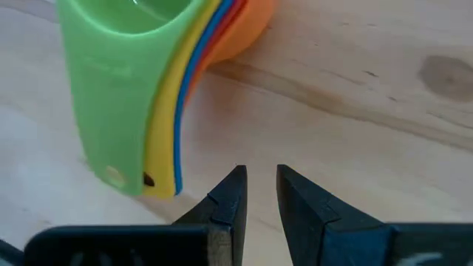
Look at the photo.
Operator: How does the arm need to move the fingertips, in the gripper frame, to reach the green plastic measuring cup in centimeters? Number only. Positive means right and up and forward.
Robot: (-4.8, 5.9, -1.3)
